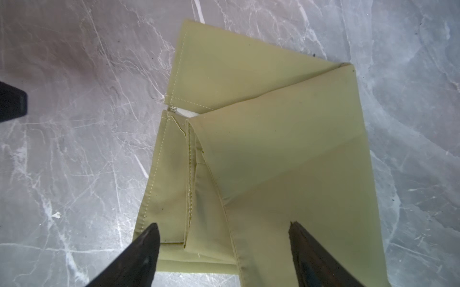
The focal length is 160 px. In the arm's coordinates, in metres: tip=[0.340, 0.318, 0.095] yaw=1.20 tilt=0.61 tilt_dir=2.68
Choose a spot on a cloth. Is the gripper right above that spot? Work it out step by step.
Cloth: pixel (266, 162)
Going straight down, the gripper lands at: (222, 207)
Gap right in the image ≈ 0.043 m
Gap up in the image ≈ 0.038 m
Image right, in the arm's axes = (cos(yaw), sin(yaw)) = (cos(1.20), sin(1.20)) = (0.362, 0.932)
Image up, in the arm's axes = (-sin(yaw), cos(yaw)) = (-0.932, 0.362)
Move = gap right * image right + gap up * image up = 0.043 * (0.362, 0.932) + 0.038 * (-0.932, 0.362) = (-0.020, 0.054) m
Goal = tip + move = (0.340, 0.318) + (-0.020, 0.054) = (0.320, 0.372) m
Distance to move = sqrt((-0.020)^2 + 0.054^2) = 0.058 m
Lined up (within 0.02 m)? 0.058 >= 0.02, so no
